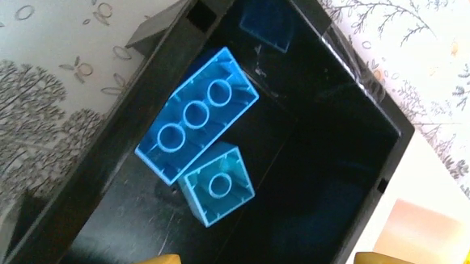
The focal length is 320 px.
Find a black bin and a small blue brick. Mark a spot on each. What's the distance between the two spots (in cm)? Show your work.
Black bin: pixel (323, 200), depth ~ 16.1 cm
Small blue brick: pixel (218, 183), depth ~ 16.5 cm
Gap in the image plane ~ 5.5 cm
Depth gap = 16.5 - 16.1 = 0.4 cm
Straight-line distance = sqrt(gap in the image plane**2 + depth gap**2) = sqrt(5.5**2 + 0.4**2) = 5.5 cm
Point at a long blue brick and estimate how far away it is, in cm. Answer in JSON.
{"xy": [196, 125], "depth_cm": 14.8}
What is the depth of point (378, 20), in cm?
24.1
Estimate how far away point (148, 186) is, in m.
0.164
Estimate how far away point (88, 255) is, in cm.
15.5
